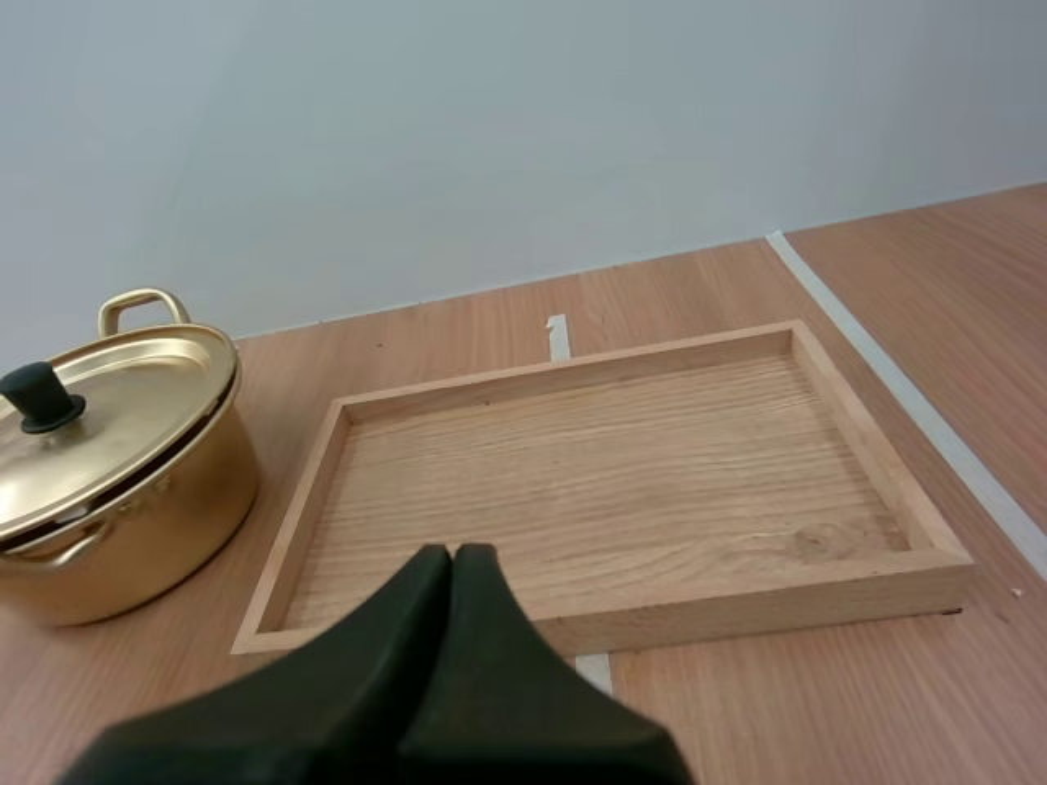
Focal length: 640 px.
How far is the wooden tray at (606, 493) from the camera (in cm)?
26.3
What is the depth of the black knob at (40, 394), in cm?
28.3
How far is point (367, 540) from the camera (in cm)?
29.1
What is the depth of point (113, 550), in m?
0.268
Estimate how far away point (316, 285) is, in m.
0.483
